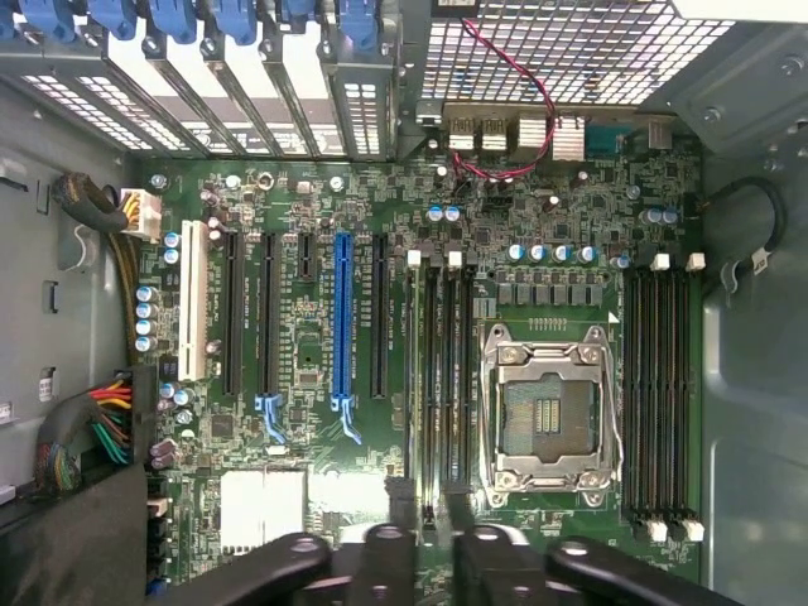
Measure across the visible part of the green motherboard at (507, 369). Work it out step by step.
Physical size ≈ 29.9 cm
Edge pixels: (177, 383), (699, 361)
Size in pixels = √((699 - 177)² + (383 - 361)²) = 522 px
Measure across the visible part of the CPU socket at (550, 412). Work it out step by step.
Physical size ≈ 8.3 cm
Edge pixels: (550, 342), (550, 491)
Size in pixels = 491 - 342 = 149 px
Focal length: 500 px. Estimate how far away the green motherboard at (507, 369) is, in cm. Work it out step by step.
Depth = focal length · physical size / size in pixels = 500 · 29.9 / 522 = 28.6 cm
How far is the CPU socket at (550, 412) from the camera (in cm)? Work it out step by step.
Depth = focal length · physical size / size in pixels = 500 · 8.3 / 149 = 27.9 cm
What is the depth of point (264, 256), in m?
0.275
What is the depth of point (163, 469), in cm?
27.7
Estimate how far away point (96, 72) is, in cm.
18.3
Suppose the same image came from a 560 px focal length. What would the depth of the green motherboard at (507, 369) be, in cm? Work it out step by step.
Depth = focal length · physical size / size in pixels = 560 · 29.9 / 522 = 32.1 cm
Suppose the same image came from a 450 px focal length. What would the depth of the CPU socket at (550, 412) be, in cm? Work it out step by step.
Depth = focal length · physical size / size in pixels = 450 · 8.3 / 149 = 25.1 cm
